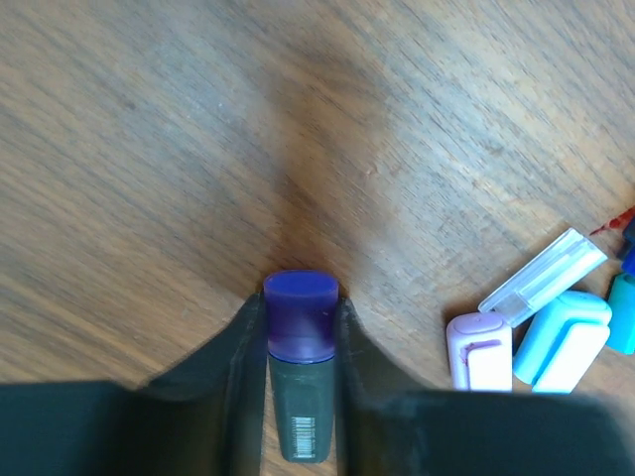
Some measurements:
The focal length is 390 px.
Operator: Can you tell if pixel column 323, row 217 is more than 0.3 m away from the camera? Format: JSON
Robot: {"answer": false}
Operator: Which one's further back, pixel column 349, row 248 or pixel column 365, row 390? Format: JSON
Robot: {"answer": "pixel column 349, row 248"}
Operator: I want to know how far pixel column 479, row 83 is from pixel column 365, row 390. Use m. Format: JSON
Robot: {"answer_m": 0.092}
Operator: Give me the depth of pixel column 119, row 207. Use m. Format: JSON
Robot: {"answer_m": 0.131}
Operator: I need the actual distance from pixel column 323, row 217 to pixel column 119, row 207, not the on-screen one. Use m. Format: JSON
Robot: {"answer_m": 0.070}
Operator: How much distance separates the camera from pixel column 479, row 83? Use m. Format: JSON
Robot: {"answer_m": 0.111}
